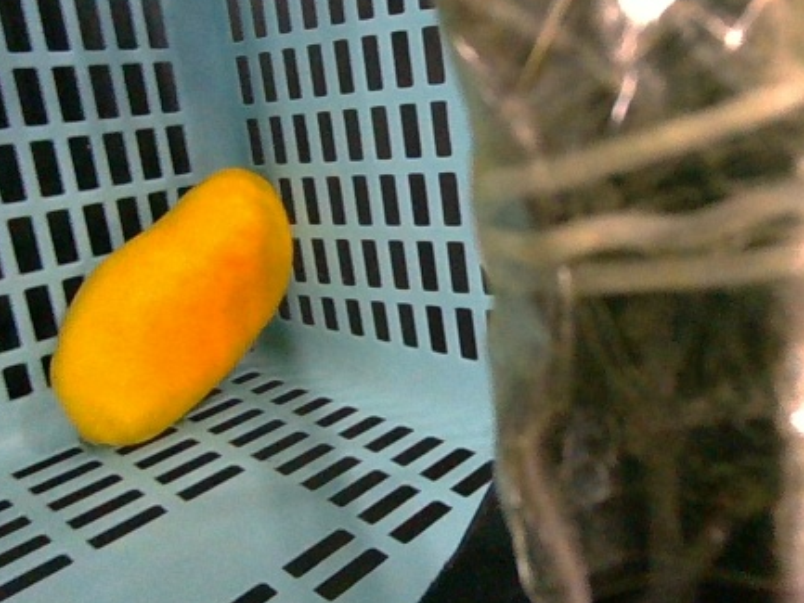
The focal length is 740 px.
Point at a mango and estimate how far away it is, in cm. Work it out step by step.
Location: (173, 307)
Edges: (62, 405), (288, 221)
Size in the image = √((288 − 62)² + (405 − 221)²) = 291 px
Real size ≈ 10.9 cm
Depth = focal length × real size / size in the image = 740 × 10.9 / 291 = 27.7 cm
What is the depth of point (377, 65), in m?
0.284
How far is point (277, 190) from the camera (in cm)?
32.7
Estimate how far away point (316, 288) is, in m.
0.329
